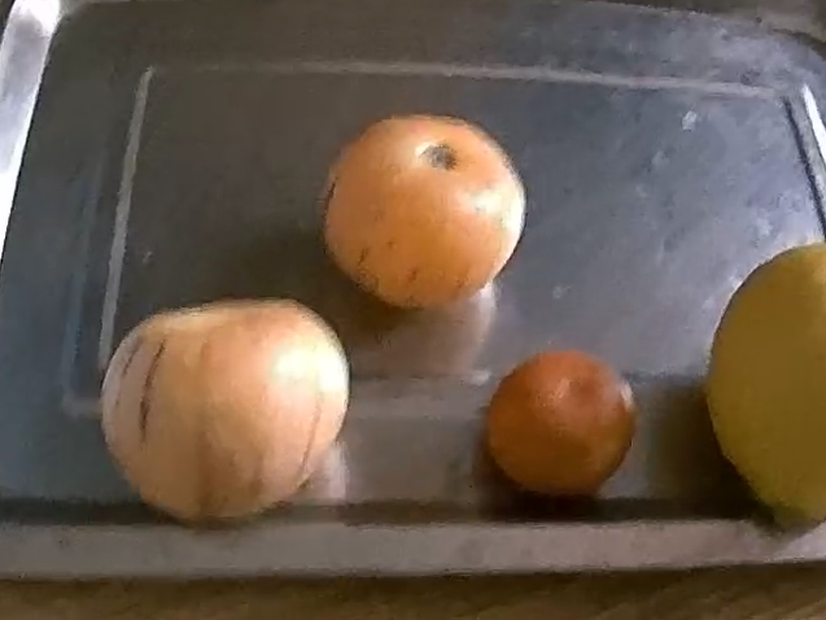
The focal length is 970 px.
Q: A puck slides from the metal tray at (156, 112) horizontally toward the left border of the image. Will it go over the image's central vertical line? Return JSON.
A: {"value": "no"}
Q: With col = 1 - int(2 * x / width), which index would the metal tray at (156, 112) get, column 0 or column 1? Return JSON.
A: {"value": "column 1"}
Q: If the metal tray at (156, 112) were tagged 'small' and the small orange fruit at (422, 199) tagged 'large', would the tags be wrong? Return JSON.
A: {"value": "yes"}
Q: Suppose the image is rotated 180 degrees. Which of the small orange fruit at (422, 199) or the lemon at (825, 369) would end up nearer the top edge? Return JSON.
A: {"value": "the lemon"}
Q: A caption banner slides in from one edge of the photo. From which edge, bottom or top, must it come to cover the lemon before the small orange fruit at (422, 199)? Return JSON.
A: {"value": "bottom"}
Q: The lemon is smaller than the metal tray at (156, 112) in real life: false or true? Return JSON.
A: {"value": "true"}
